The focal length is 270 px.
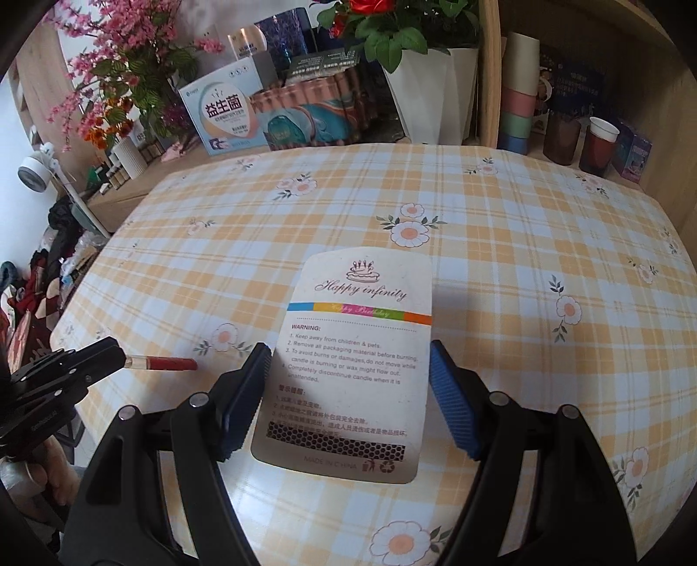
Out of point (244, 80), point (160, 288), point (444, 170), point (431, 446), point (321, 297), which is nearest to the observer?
point (321, 297)

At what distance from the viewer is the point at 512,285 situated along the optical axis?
0.209m

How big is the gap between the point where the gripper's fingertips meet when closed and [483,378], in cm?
11.1

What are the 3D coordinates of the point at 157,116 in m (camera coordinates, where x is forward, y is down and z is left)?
(0.677, -0.616, 0.724)

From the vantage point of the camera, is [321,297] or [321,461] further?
[321,297]

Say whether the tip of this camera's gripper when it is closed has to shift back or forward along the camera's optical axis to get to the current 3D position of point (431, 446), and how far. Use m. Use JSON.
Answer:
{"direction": "forward", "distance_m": 0.020}

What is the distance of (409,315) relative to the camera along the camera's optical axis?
0.119m

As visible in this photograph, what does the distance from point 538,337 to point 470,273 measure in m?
0.085

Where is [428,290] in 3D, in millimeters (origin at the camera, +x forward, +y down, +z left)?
(128, 5, -39)

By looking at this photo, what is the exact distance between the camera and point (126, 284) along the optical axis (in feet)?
1.045

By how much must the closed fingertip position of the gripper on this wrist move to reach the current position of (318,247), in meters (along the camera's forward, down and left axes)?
(0.151, -0.070, 0.034)

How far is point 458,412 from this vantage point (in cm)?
7.5

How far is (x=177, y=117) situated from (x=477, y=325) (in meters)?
1.093

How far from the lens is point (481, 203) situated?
28.0 cm

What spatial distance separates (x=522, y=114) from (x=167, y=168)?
104.2 centimetres

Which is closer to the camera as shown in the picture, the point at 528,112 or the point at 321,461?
the point at 321,461

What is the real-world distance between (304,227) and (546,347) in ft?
0.905

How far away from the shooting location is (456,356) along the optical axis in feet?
0.606

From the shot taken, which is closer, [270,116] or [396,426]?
[396,426]

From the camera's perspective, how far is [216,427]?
6.4 centimetres

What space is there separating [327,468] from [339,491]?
0.293 feet

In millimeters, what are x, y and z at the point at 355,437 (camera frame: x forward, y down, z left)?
(92, 62, -2)

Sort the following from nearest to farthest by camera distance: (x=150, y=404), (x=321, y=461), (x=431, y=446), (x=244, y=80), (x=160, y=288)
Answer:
(x=321, y=461), (x=431, y=446), (x=150, y=404), (x=160, y=288), (x=244, y=80)

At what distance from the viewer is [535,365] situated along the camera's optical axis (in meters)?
0.163

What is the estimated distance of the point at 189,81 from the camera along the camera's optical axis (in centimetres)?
67.6

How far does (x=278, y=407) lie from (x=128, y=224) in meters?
0.630

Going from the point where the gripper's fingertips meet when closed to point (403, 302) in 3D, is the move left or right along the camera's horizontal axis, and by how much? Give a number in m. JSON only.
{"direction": "right", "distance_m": 0.024}
